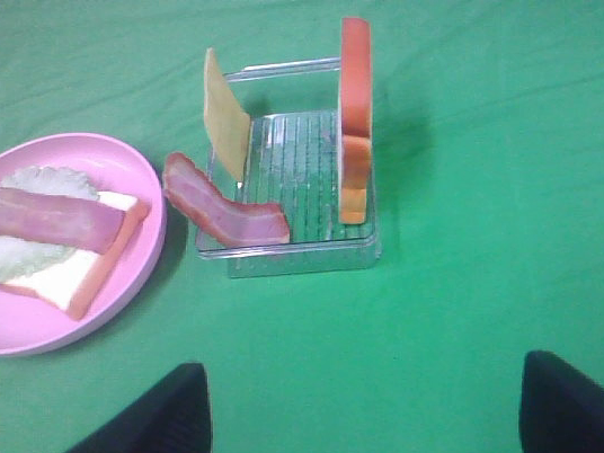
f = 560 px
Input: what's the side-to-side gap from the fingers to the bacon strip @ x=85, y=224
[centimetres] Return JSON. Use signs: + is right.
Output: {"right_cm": -20.4}
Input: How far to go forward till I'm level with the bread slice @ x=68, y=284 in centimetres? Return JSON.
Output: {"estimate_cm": 29.4}
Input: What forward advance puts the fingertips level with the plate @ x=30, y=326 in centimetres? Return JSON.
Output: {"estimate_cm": 28.7}
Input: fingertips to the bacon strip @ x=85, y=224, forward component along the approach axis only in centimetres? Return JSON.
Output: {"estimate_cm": 32.1}
